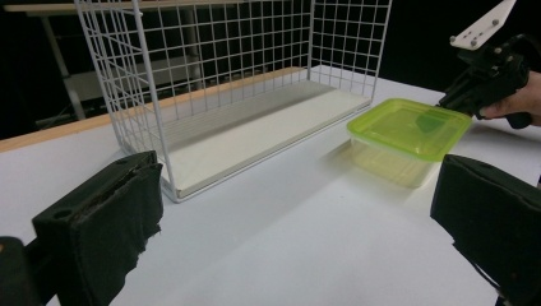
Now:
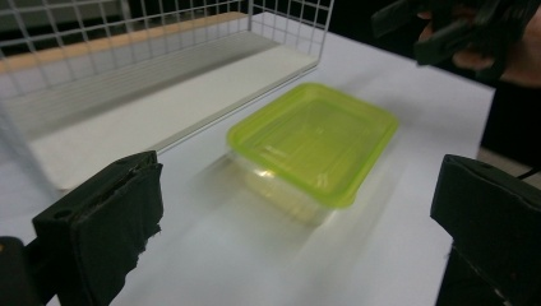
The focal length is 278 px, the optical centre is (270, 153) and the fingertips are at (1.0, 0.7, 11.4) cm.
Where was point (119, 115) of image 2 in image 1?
[212, 142]
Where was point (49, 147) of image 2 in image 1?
[166, 163]
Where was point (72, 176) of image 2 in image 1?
[184, 182]
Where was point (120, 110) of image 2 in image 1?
[213, 138]
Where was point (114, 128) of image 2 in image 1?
[209, 150]
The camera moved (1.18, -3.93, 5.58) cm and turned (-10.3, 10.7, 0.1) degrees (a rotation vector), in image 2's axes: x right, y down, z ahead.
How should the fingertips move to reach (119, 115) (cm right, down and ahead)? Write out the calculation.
Same point in image 1: (212, 142)
Lens distortion: small
Without the rotation = (212, 142) rotated by (10.3, -10.7, -0.1) degrees = (153, 89)
Shift in x = 153 - 119 = 34 px
Pixels from centre = 153 - 270 = -117 px
Depth = (focal length * move right - pixels from centre * move ahead) / shift = (278 * 1.18 - (-117) * 5.58) / 34 = (328.04 - (-652.86)) / 34 = 980.9 / 34 = 28.8 cm
Right of the camera ~ -15.8 cm
Down from the camera ~ -4.0 cm
Offset = (right, down, depth) - fingertips = (-15.8, -4.0, 28.8) - (1.0, 0.7, 11.4) = (-16.8, -4.7, 17.4) cm
Would the fingertips close on that exact spot? no
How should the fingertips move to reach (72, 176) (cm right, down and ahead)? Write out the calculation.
Same point in image 1: (184, 182)
Lens distortion: small
Without the rotation = (184, 182) rotated by (10.3, -10.7, -0.1) degrees = (123, 132)
Shift in x = 123 - 72 = 51 px
Pixels from centre = 123 - 270 = -147 px
Depth = (focal length * move right - pixels from centre * move ahead) / shift = (278 * 1.18 - (-147) * 5.58) / 51 = (328.04 - (-820.26)) / 51 = 1148.3 / 51 = 22.5 cm
Right of the camera ~ -16.3 cm
Down from the camera ~ 1.9 cm
Offset = (right, down, depth) - fingertips = (-16.3, 1.9, 22.5) - (1.0, 0.7, 11.4) = (-17.3, 1.2, 11.1) cm
Would the fingertips close on that exact spot? no
